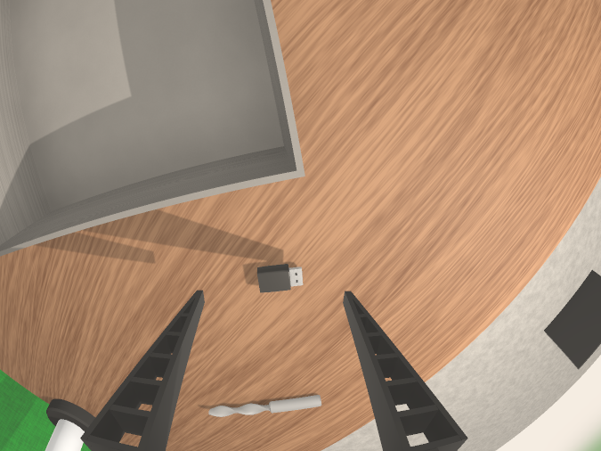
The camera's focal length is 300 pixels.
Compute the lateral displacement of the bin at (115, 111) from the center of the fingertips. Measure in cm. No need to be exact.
Left: 10 centimeters

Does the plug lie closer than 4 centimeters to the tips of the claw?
Yes

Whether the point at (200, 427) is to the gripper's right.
No

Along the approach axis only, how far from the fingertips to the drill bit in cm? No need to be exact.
3 centimeters

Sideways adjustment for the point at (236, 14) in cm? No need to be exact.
Left: 2 centimeters

